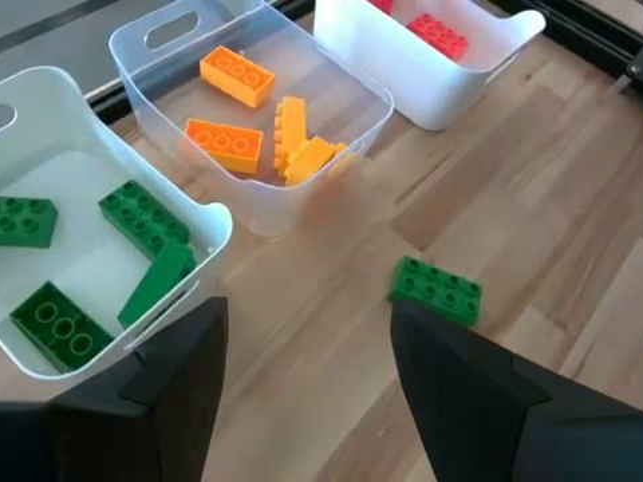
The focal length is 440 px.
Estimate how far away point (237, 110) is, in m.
0.414
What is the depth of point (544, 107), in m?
0.472
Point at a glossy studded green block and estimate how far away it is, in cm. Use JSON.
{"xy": [425, 285], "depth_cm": 32.6}
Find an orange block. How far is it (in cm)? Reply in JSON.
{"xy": [231, 72], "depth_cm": 40.3}
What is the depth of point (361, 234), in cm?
36.8
